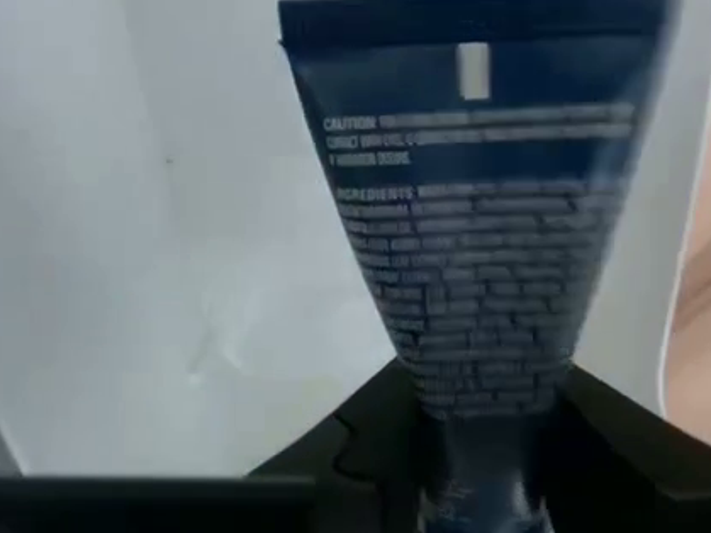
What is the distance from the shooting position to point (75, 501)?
37mm

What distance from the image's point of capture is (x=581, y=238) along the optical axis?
0.199ft

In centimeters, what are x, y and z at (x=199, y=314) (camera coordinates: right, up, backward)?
(-5.2, -1.6, -19.4)

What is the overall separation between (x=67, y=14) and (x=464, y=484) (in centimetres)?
15.5

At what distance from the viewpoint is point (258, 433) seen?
215 mm

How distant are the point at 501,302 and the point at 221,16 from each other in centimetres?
12.3

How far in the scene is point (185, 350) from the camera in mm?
201

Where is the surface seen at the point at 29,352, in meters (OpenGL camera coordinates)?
(-0.109, -0.029, -0.199)

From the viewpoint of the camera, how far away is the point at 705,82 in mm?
145

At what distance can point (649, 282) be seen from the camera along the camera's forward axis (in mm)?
174

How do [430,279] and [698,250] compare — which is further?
[698,250]

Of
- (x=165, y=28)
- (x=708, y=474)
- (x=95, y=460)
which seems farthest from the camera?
(x=95, y=460)

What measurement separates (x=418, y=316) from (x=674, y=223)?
0.446 feet

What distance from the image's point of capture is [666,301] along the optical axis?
176 millimetres

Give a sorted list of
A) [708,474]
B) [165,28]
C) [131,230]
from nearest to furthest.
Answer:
[708,474] → [165,28] → [131,230]

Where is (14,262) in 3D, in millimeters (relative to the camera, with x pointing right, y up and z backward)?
(-107, 1, -188)

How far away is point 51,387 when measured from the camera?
205 mm

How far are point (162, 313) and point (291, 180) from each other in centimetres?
6.7

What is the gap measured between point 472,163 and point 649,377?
17.2cm

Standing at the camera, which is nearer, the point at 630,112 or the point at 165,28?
the point at 630,112

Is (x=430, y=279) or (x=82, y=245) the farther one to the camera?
(x=82, y=245)

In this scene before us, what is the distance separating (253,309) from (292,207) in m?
0.040

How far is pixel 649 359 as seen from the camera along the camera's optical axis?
18.7cm
